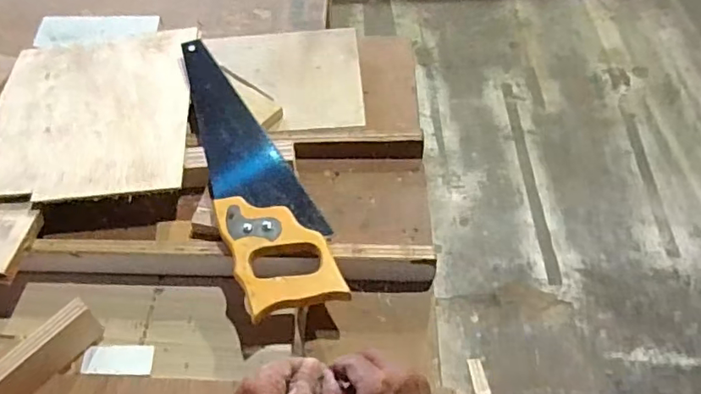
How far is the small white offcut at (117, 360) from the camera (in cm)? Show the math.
Edges: (82, 360), (153, 360)
Physical span: about 6.7 cm
Span in pixels = 153 - 82 = 71 px
Focal length: about 560 px
Distance from the camera = focal length * physical span / span in pixels = 560 * 6.7 / 71 = 52.8 cm
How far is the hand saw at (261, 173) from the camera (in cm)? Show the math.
Edges: (197, 38), (293, 305)
Physical span: about 31.3 cm
Span in pixels = sqrt((293 - 197)^2 + (305 - 38)^2) = 284 px
Distance from the camera = focal length * physical span / span in pixels = 560 * 31.3 / 284 = 61.7 cm
